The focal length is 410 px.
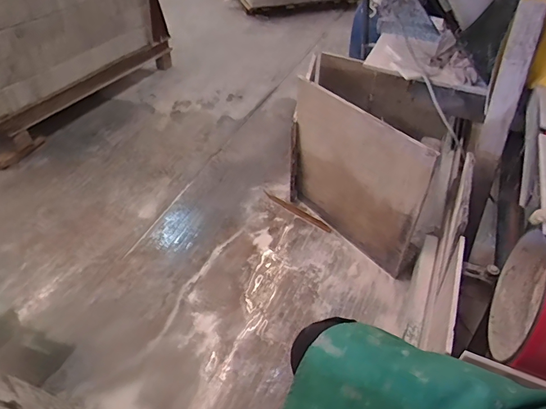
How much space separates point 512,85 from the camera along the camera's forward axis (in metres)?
0.994

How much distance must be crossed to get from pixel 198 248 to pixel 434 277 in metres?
0.877

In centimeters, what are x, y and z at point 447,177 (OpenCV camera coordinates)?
(67.0, -10.2, 151.3)

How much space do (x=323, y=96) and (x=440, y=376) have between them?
96.3 cm

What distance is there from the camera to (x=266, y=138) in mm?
2070

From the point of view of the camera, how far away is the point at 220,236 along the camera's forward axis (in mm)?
1728

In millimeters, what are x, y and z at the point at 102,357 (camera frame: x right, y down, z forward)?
(-540, 485, 1337)

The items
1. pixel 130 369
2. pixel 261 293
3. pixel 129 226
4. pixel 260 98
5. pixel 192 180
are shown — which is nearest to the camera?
pixel 130 369

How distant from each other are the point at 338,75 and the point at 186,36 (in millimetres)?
1023

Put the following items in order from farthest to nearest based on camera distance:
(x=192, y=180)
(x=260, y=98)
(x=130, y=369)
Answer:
(x=260, y=98) → (x=192, y=180) → (x=130, y=369)

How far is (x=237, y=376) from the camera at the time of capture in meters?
1.279

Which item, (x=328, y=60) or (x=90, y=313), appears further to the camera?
(x=328, y=60)

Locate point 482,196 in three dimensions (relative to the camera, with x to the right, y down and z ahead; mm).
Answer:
(616, -24, 1154)

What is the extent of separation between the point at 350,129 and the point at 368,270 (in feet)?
1.873

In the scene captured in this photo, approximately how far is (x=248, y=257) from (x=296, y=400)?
0.989m

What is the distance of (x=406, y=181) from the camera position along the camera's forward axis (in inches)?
45.44

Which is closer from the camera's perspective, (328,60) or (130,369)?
(130,369)

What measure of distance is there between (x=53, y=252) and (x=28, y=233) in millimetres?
130

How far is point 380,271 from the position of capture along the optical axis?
4.875ft

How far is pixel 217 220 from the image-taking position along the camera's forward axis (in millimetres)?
1762

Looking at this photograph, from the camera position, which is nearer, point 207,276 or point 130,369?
point 130,369

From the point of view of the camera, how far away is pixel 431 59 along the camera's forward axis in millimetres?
1170

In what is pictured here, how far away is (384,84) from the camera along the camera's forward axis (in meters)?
1.823
